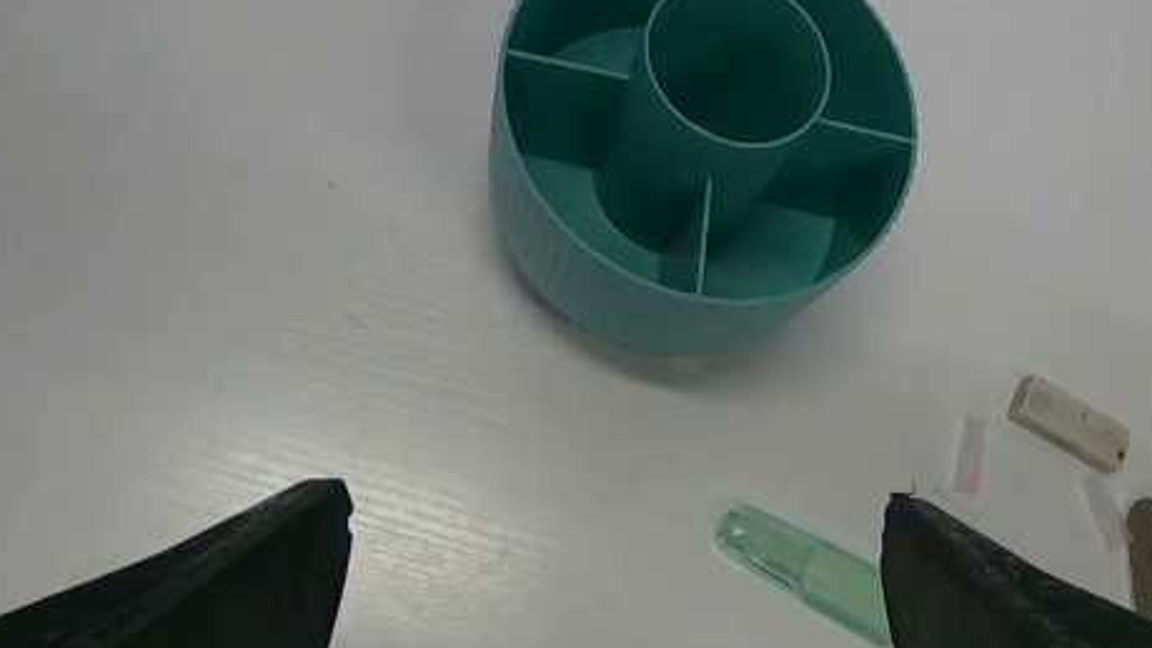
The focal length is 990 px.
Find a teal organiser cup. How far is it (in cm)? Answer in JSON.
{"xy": [589, 268], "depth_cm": 32.3}
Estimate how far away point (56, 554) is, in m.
0.345
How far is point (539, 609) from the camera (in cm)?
37.7
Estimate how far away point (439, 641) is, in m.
0.366
